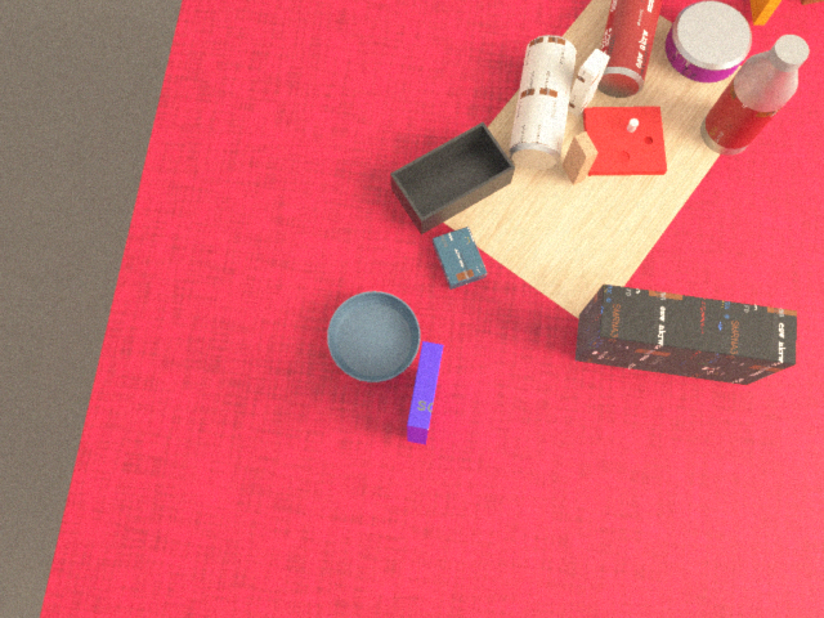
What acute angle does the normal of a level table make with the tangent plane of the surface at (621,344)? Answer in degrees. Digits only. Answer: 2
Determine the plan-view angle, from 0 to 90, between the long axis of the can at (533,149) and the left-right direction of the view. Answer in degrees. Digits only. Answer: 79
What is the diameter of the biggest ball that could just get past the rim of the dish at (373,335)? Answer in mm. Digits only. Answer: 88
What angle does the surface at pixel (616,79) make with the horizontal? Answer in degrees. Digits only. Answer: 89
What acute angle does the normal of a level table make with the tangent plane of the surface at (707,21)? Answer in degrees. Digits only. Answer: 90
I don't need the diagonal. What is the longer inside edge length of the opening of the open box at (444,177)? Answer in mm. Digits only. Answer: 105
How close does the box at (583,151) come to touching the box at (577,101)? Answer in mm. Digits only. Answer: 52
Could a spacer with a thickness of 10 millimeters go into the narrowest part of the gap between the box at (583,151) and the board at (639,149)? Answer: no
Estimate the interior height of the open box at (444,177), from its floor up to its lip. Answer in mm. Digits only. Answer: 36
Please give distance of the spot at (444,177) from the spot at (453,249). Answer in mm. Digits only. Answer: 87
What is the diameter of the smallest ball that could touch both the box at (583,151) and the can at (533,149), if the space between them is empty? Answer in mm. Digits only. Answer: 6
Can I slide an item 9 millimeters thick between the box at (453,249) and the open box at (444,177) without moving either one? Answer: yes
